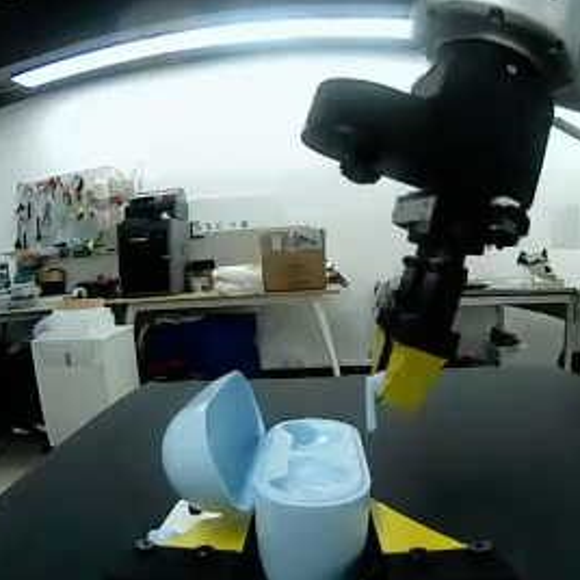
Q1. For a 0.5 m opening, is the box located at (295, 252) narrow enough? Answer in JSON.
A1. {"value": true}

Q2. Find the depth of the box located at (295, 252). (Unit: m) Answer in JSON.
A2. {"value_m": 2.47}

